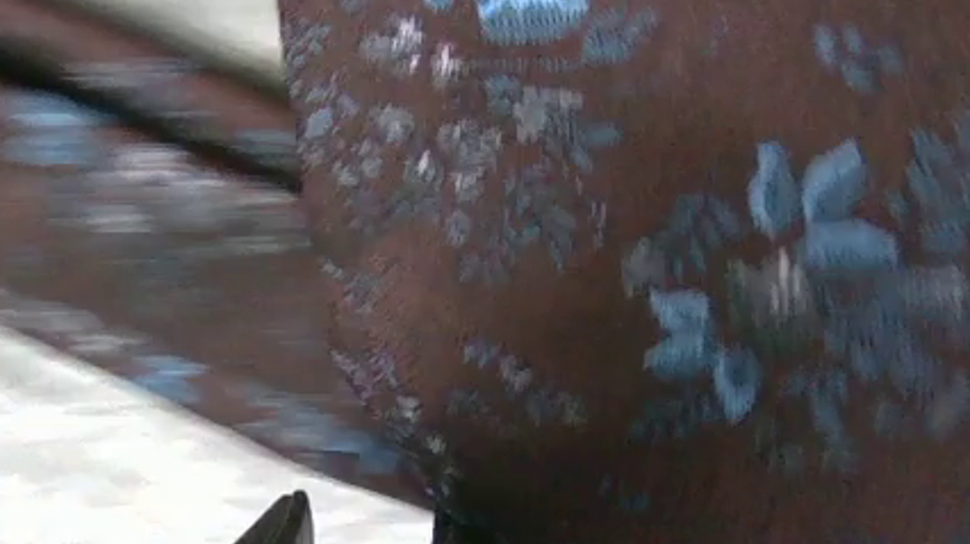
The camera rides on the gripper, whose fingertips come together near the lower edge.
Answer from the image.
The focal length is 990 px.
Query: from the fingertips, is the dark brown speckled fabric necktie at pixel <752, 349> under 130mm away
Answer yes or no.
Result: Yes.
